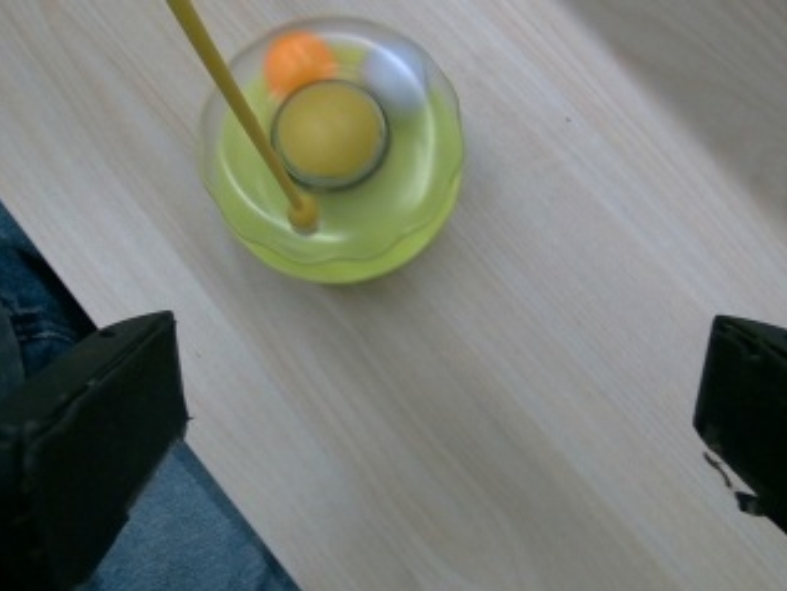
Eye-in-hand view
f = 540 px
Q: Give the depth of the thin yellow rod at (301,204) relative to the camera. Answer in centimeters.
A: Around 16.2 cm
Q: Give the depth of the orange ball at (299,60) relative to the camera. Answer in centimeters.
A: Around 16.8 cm
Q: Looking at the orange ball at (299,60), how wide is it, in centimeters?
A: Around 2.1 cm
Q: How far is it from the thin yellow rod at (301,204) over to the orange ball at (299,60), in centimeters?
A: Around 4.6 cm
